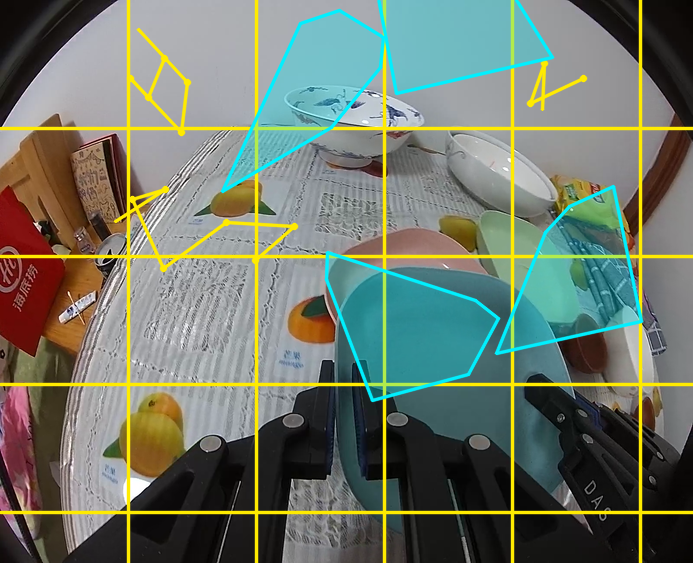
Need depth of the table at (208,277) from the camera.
20.2 centimetres
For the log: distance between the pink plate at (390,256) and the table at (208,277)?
15.4 centimetres
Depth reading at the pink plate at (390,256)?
22.0 centimetres
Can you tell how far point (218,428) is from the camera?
14.6 centimetres
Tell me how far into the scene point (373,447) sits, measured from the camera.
7.1 centimetres
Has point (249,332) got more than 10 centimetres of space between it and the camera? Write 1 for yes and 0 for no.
1
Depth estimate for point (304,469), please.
6.4 centimetres
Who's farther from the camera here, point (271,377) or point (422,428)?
Point (271,377)
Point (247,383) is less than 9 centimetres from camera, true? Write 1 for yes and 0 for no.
0
